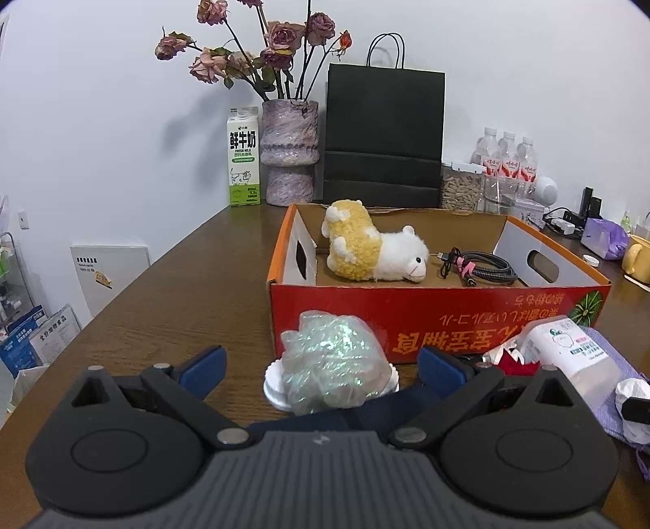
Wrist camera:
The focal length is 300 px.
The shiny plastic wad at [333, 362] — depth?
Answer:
Around 5.9 inches
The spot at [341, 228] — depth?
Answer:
Around 13.5 inches
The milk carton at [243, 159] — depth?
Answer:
Around 25.4 inches
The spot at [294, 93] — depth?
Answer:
Around 23.5 inches
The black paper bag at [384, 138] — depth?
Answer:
Around 23.3 inches
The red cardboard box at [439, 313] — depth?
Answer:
Around 7.9 inches
